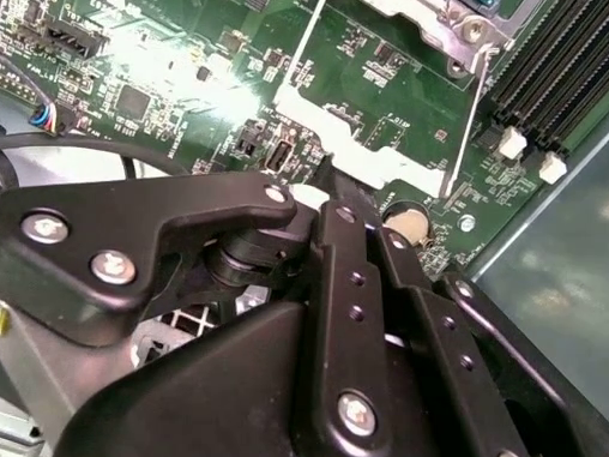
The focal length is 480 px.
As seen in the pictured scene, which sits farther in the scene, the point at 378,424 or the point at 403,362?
the point at 403,362

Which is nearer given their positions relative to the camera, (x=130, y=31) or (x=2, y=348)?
(x=2, y=348)

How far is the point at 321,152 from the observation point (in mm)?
194

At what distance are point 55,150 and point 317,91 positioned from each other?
0.118m

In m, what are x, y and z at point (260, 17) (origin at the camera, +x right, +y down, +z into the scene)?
(-0.015, -0.075, 0.167)

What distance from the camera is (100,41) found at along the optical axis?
0.171 meters

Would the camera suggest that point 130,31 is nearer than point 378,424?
No

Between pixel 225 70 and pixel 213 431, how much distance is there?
5.71 inches

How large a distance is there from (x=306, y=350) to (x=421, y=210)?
0.139 metres

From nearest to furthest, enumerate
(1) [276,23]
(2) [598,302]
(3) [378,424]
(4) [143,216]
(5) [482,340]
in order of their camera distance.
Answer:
1. (3) [378,424]
2. (4) [143,216]
3. (5) [482,340]
4. (1) [276,23]
5. (2) [598,302]

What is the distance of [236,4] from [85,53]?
5.9 centimetres

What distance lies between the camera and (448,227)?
212 millimetres

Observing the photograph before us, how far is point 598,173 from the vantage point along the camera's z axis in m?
0.180

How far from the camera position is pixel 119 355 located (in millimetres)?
71

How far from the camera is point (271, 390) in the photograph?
0.070m

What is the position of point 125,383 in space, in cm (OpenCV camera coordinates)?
(-2.3, 2.0, 6.1)

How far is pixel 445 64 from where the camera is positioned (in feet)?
0.573

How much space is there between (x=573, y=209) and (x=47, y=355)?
186mm

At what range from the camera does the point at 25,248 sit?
0.215 ft

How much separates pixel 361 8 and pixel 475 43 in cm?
4.2

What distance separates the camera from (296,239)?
0.113 metres

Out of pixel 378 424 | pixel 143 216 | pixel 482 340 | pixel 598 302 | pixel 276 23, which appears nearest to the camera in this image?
pixel 378 424

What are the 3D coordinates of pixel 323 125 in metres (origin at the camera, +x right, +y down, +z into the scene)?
(0.007, -0.040, 0.186)
